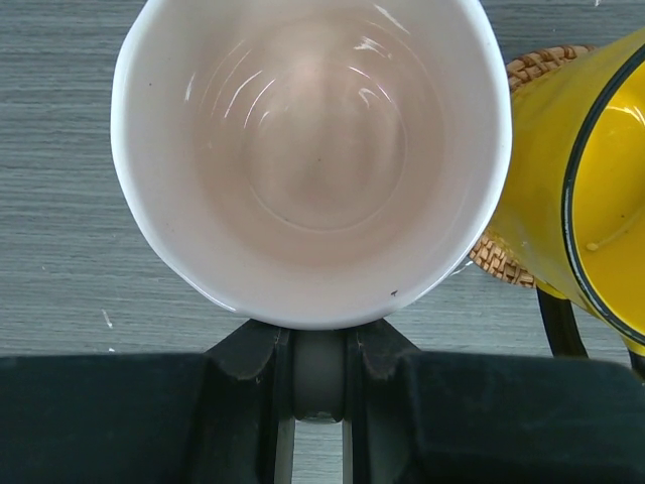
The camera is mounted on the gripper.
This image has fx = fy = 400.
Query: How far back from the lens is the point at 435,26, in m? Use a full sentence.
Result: From where the picture was taken, the point at 435,26 is about 0.097 meters away.
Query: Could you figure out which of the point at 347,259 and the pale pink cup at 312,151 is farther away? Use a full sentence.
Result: Between the point at 347,259 and the pale pink cup at 312,151, the greater distance from the camera belongs to the pale pink cup at 312,151.
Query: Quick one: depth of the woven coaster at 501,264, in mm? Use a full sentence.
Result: The distance from the camera to the woven coaster at 501,264 is 185 millimeters.
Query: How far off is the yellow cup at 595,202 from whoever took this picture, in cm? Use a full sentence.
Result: From where the picture was taken, the yellow cup at 595,202 is about 17.4 centimeters away.
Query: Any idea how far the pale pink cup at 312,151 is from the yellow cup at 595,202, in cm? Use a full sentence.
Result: Measured point to point, the pale pink cup at 312,151 and the yellow cup at 595,202 are 13.0 centimeters apart.
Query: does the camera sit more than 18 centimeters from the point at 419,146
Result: No.
